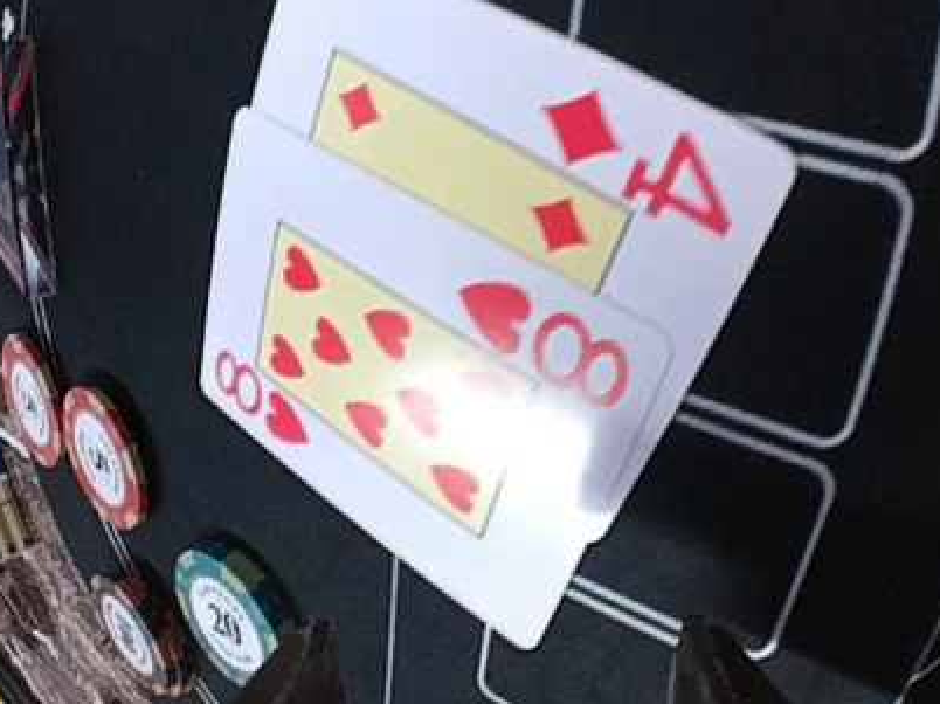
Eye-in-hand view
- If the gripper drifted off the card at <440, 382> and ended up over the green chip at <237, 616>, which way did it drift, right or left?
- left
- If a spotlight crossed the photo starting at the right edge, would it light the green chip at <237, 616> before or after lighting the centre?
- after
